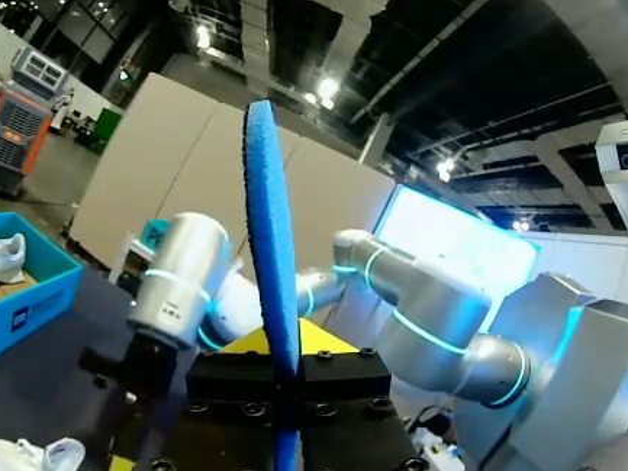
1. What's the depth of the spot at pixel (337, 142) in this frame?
Around 725 centimetres.
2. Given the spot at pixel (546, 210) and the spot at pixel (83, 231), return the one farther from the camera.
The spot at pixel (546, 210).
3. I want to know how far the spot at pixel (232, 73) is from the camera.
Around 676 centimetres.
